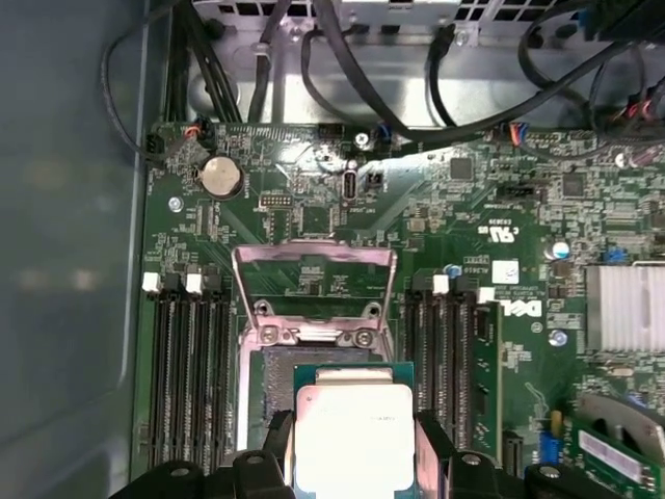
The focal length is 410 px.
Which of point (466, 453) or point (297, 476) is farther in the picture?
point (297, 476)

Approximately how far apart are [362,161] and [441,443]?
0.463ft

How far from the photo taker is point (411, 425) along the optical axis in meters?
0.145

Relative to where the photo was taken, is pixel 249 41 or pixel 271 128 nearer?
pixel 271 128

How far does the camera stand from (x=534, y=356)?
206 millimetres

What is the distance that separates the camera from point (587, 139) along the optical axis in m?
0.214

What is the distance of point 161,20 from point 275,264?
151 mm

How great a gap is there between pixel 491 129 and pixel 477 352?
11.5 centimetres

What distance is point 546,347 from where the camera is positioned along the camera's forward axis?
0.678 feet

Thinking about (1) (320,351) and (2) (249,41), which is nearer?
(1) (320,351)

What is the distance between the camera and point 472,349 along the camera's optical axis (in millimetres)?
200

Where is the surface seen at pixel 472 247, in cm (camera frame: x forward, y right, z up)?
(21.1, 7.2, 0.4)

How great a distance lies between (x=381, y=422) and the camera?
0.147m

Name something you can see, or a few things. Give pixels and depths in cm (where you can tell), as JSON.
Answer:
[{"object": "green motherboard", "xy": [312, 208], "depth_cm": 21.3}, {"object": "socket", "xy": [312, 359]}]

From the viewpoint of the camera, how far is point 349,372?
0.508 feet

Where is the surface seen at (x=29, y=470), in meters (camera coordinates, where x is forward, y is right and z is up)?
(0.139, -0.103, -0.074)

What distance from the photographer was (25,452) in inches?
5.38

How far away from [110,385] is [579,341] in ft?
0.751
